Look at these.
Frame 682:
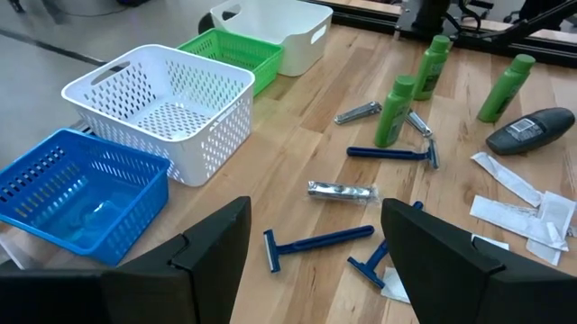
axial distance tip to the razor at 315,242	15.3 centimetres.
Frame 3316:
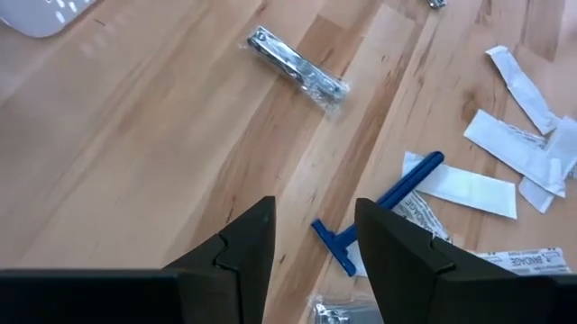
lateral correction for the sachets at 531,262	Right.
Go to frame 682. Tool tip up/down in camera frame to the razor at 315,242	Down.
